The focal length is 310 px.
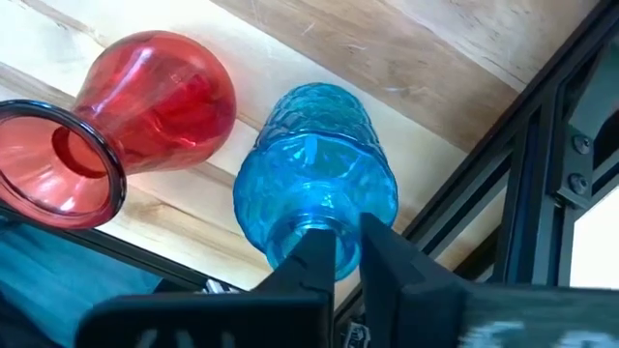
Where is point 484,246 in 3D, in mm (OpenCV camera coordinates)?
(119, 50, 220)

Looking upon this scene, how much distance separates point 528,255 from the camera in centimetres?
13.0

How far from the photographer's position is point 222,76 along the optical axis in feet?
0.558

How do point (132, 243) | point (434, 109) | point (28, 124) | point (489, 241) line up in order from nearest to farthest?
point (28, 124)
point (434, 109)
point (489, 241)
point (132, 243)

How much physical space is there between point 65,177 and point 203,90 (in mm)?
74

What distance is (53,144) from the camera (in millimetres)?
99

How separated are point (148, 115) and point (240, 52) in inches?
2.59

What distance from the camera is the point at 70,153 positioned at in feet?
0.341

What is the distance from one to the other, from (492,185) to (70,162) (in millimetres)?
206

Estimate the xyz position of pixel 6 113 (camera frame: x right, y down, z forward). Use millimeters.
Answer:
(-87, -17, 87)

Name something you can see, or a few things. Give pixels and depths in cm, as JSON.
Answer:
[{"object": "blue vase", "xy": [319, 174], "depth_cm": 10.8}]

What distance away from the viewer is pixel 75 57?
0.585 ft

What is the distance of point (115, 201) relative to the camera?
0.100 meters

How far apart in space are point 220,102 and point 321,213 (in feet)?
0.326

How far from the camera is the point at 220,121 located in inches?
6.65

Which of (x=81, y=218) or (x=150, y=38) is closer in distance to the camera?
(x=81, y=218)

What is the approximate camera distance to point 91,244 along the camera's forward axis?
0.797 feet

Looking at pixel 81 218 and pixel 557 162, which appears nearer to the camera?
pixel 81 218
